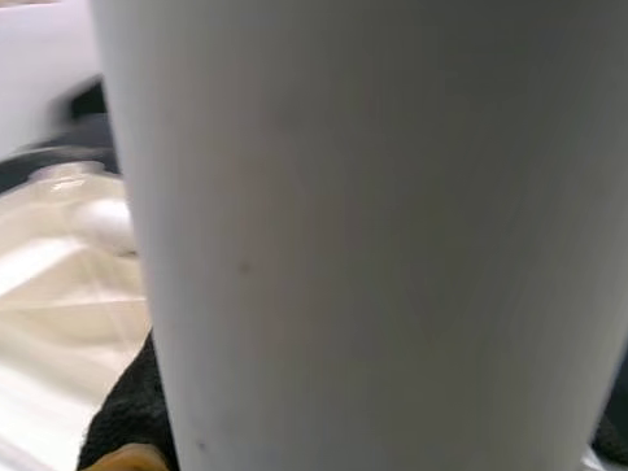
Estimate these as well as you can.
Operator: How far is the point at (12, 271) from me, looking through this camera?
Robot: 0.364 meters
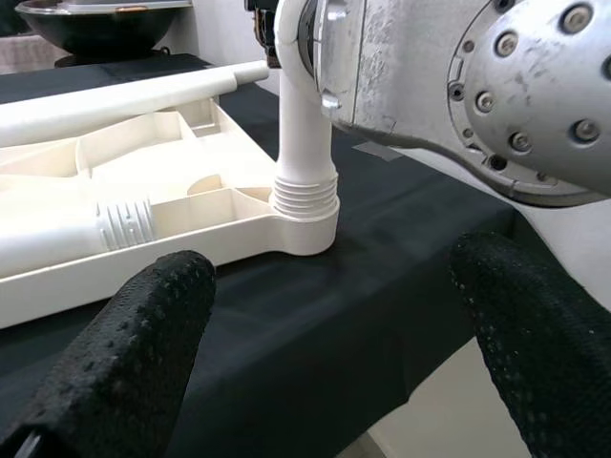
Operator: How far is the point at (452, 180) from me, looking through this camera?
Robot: 0.404 meters
